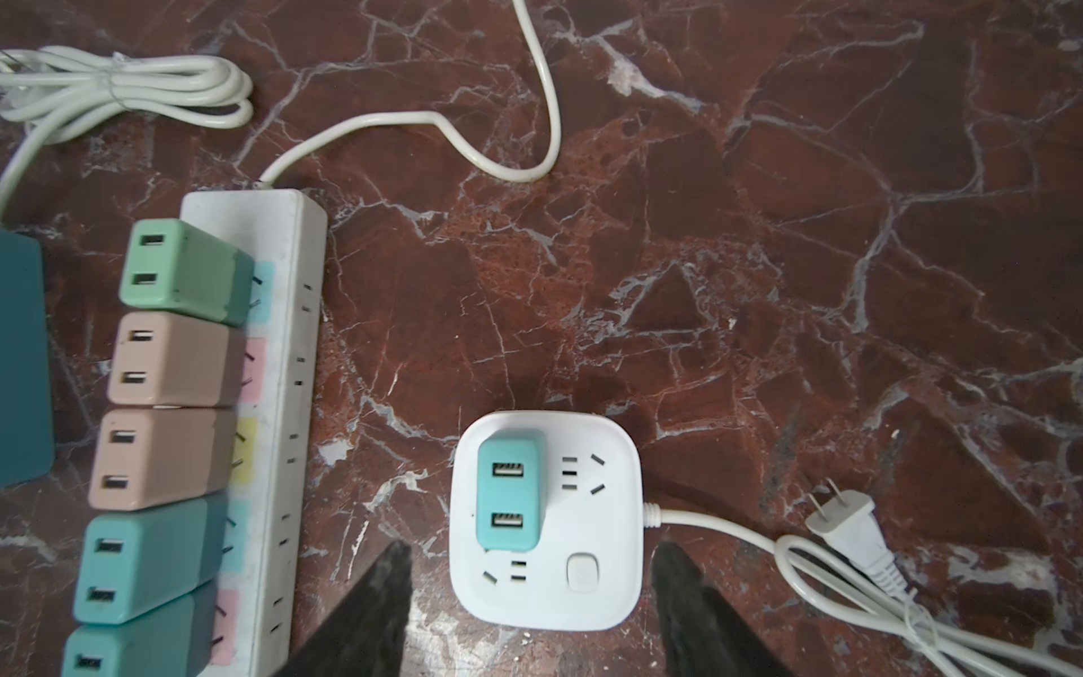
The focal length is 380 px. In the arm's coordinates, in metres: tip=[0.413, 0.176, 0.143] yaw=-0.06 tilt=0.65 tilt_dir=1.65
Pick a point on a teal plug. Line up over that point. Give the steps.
Teal plug: at (509, 495)
Spot straight below the gripper: (537, 503)
Error right in the image: about -0.011 m
Error up in the image: about 0.003 m
Image right, in the arm's axes = (cos(yaw), sin(yaw)) = (cos(-0.06), sin(-0.06)) = (0.998, -0.060)
Image up, in the arm's axes = (-sin(yaw), cos(yaw)) = (0.060, 0.998)
Move = error right * image right + error up * image up = -0.011 * (0.998, -0.060) + 0.003 * (0.060, 0.998) = (-0.011, 0.004) m
Goal = tip + move = (0.413, 0.176) + (-0.011, 0.004) = (0.402, 0.180) m
Distance to move = sqrt((-0.011)^2 + 0.004^2) = 0.012 m
Lined up before the move (within 0.02 m)? 0.012 < 0.02, so yes
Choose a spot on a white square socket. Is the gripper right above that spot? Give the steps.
White square socket: at (585, 586)
Spot straight below the gripper: (537, 503)
Error right in the image: about 0.021 m
Error up in the image: about -0.046 m
Image right, in the arm's axes = (cos(yaw), sin(yaw)) = (cos(-0.06), sin(-0.06)) = (0.998, -0.060)
Image up, in the arm's axes = (-sin(yaw), cos(yaw)) = (0.060, 0.998)
Move = error right * image right + error up * image up = 0.021 * (0.998, -0.060) + (-0.046) * (0.060, 0.998) = (0.018, -0.047) m
Goal = tip + move = (0.413, 0.176) + (0.018, -0.047) = (0.431, 0.129) m
Distance to move = sqrt(0.018^2 + (-0.047)^2) = 0.050 m
Lined up (within 0.02 m)? 0.050 >= 0.02, so no
